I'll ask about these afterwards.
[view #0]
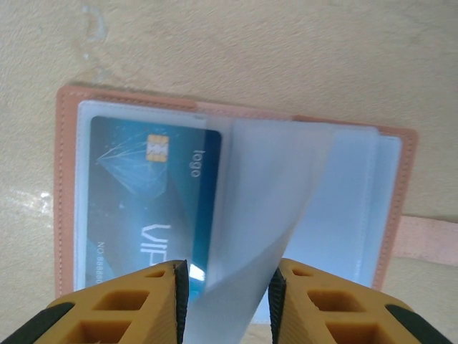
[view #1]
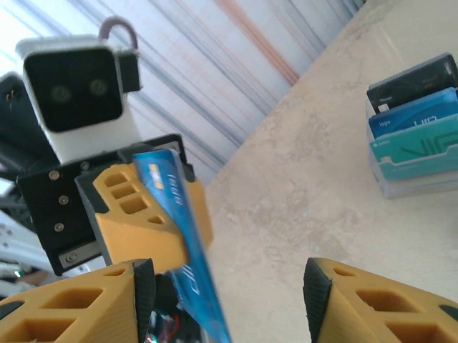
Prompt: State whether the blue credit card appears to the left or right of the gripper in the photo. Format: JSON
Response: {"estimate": "right"}

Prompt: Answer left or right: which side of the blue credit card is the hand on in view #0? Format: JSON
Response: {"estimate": "right"}

